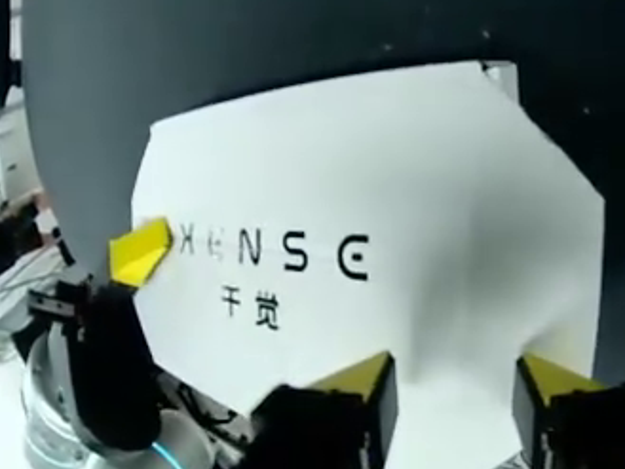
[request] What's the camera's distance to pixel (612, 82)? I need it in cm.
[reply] around 10.7 centimeters
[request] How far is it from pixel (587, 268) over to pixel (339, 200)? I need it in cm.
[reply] around 8.5 centimeters
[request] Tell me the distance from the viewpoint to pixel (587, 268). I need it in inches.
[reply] around 3.6 inches
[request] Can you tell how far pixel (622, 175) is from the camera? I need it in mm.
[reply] around 119 millimeters
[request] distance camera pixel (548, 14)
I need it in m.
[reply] around 0.112 meters
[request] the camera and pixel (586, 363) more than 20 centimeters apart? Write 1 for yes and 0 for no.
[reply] 0
